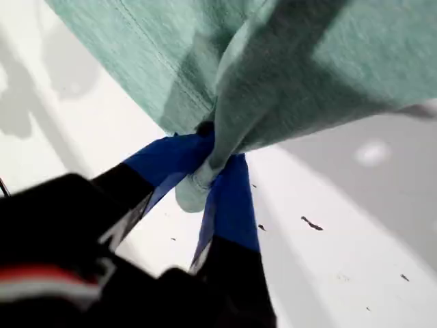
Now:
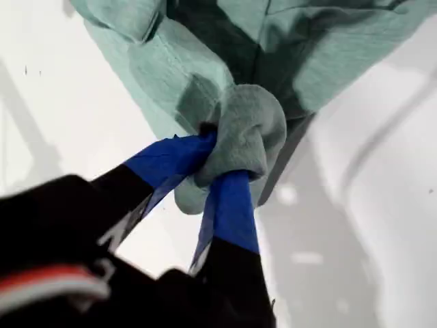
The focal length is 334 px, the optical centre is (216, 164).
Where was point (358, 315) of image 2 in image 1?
out of view
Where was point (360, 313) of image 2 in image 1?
out of view
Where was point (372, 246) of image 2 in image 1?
out of view
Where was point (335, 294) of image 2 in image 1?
out of view
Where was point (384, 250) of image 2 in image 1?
out of view
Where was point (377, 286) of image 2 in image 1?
out of view
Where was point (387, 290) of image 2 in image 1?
out of view
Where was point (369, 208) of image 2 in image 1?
out of view
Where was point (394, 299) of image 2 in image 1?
out of view
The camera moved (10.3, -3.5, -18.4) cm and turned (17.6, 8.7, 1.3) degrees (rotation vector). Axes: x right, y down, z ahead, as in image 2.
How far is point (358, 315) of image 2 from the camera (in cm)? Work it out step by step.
Match in image 1: out of view, so can't triangulate
Depth by eye ≈ 22.6 cm
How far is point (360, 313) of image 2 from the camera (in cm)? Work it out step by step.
Match in image 1: out of view, so can't triangulate
Depth by eye ≈ 22.5 cm
